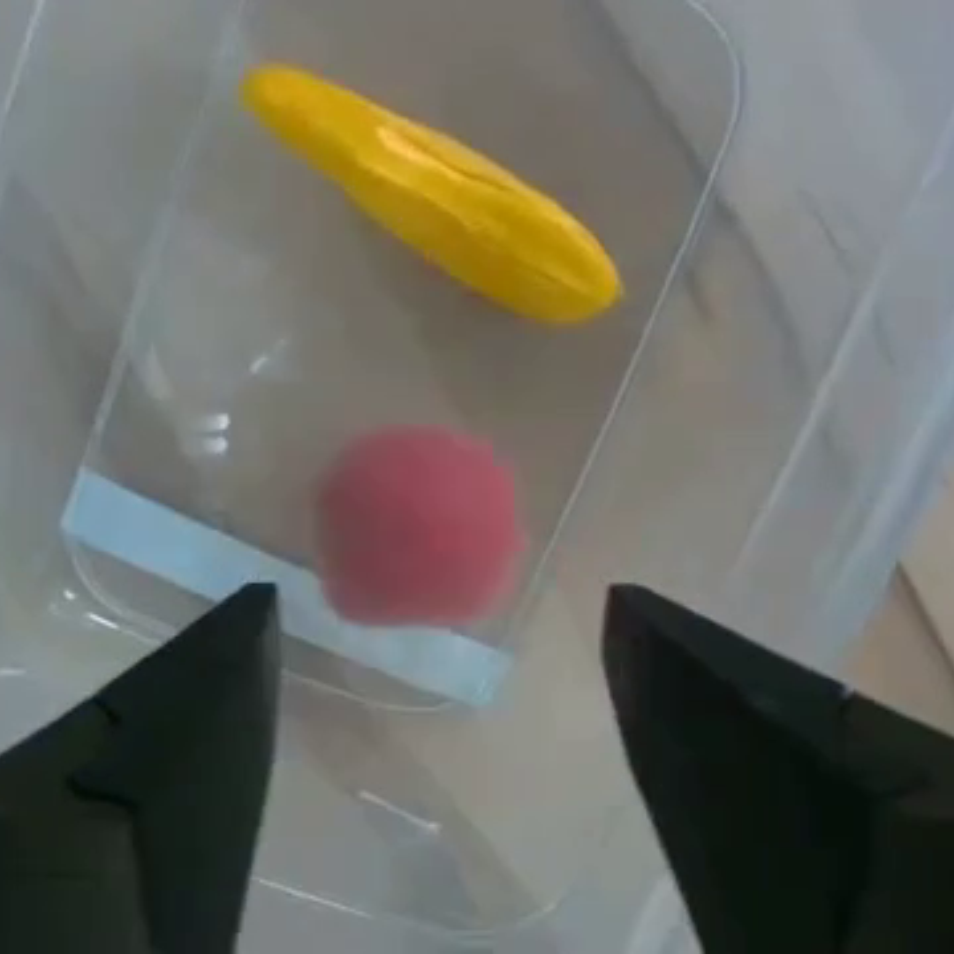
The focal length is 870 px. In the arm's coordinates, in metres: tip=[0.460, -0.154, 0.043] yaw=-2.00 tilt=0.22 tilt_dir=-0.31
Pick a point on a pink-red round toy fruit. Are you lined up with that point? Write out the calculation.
Pink-red round toy fruit: pixel (420, 533)
Spot straight below the gripper: (449, 541)
Offset right in the image ≈ -0.006 m
Offset up in the image ≈ 0.001 m
Image right, in the arm's axes = (cos(yaw), sin(yaw)) = (cos(-2.00), sin(-2.00)) = (-0.416, -0.909)
Image up, in the arm's axes = (-sin(yaw), cos(yaw)) = (0.909, -0.416)
Move = offset right · image right + offset up · image up = -0.006 · (-0.416, -0.909) + 0.001 · (0.909, -0.416) = (0.003, 0.005) m
Goal = tip + move = (0.460, -0.154) + (0.003, 0.005) = (0.463, -0.149) m
Length of the move = √(0.003² + 0.005²) = 0.006 m
Lined up (within 0.02 m)? 0.006 < 0.02, so yes
